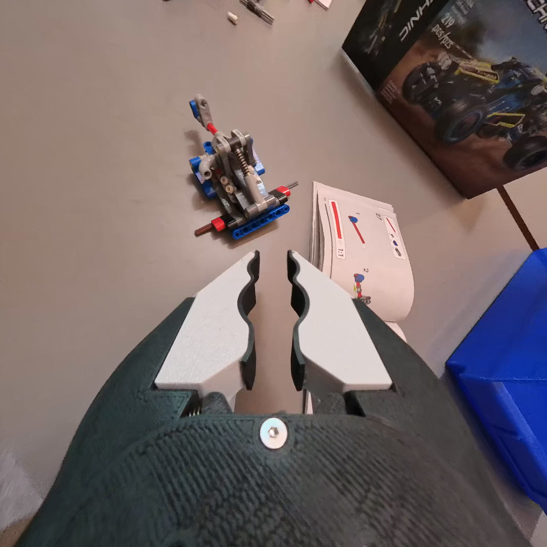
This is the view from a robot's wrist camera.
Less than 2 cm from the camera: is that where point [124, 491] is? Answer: No
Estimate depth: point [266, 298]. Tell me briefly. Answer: Looks like 20.4 cm.
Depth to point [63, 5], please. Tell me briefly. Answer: About 18.8 cm from the camera.
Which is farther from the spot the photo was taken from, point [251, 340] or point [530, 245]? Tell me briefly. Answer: Point [530, 245] is the more distant one.
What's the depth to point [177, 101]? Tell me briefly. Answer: It's roughly 20.7 cm from the lens.
